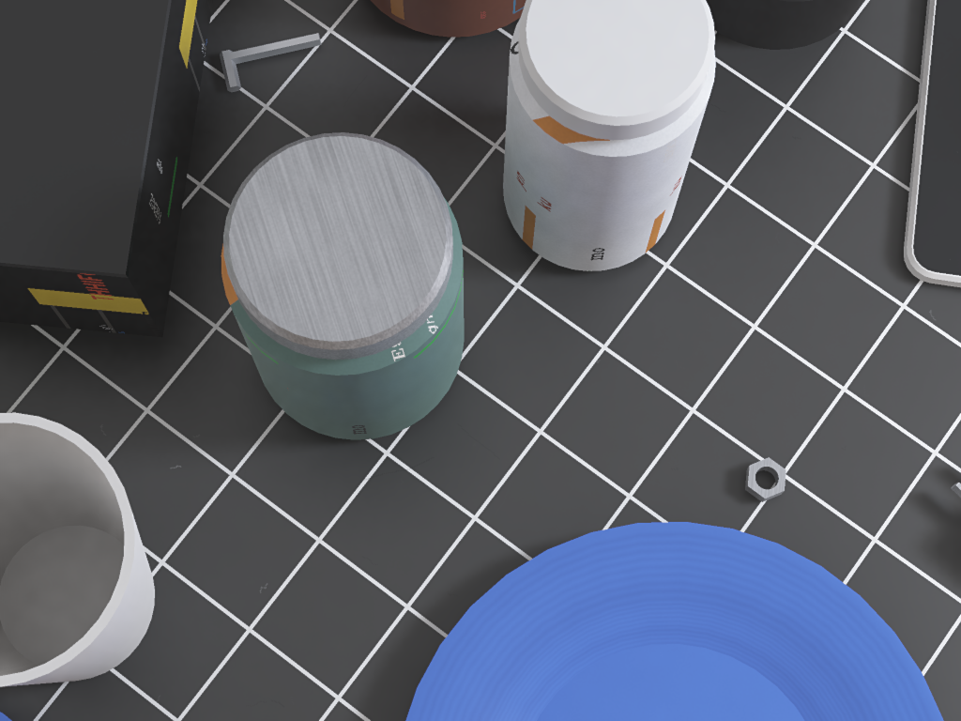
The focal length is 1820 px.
Q: Estimate the camera's range to the spot at pixel [693, 647]. Round it. Use a full sentence.
A: The distance between the lens and the spot at pixel [693, 647] is 25in.
Q: Looking at this photo, what's the depth of the hex key @ [261, 53]? Round it. Tell me briefly.
A: The camera is separated from the hex key @ [261, 53] by 27in.
Q: distance camera the spot at pixel [814, 560]
Round it. Tell me briefly.
A: The scene depth at the spot at pixel [814, 560] is 25in.
Q: In three-dimensional space, how far apart are the spot at pixel [814, 560] and the jar @ [602, 123]? Round it. Use a full sentence.
A: Measured in 3D, the distance from the spot at pixel [814, 560] to the jar @ [602, 123] is 7in.
Q: please estimate depth for the jar @ [602, 123]
Round it. Use a full sentence.
A: From the look of it, the jar @ [602, 123] is 21in from the camera.
Q: Camera-to-spot at pixel [113, 618] range? Round it. Use a full sentence.
A: Seen from the camera, the spot at pixel [113, 618] lies at a depth of 21in.
Q: Could you tell me how far apart the spot at pixel [294, 622] and the hex key @ [261, 53] really are? Round it. Use a full sentence.
A: A straight line from the spot at pixel [294, 622] to the hex key @ [261, 53] would be 8in long.
Q: From this vantage point, how far off is the spot at pixel [755, 607]? Round it. Use a full sentence.
A: From the look of it, the spot at pixel [755, 607] is 24in from the camera.
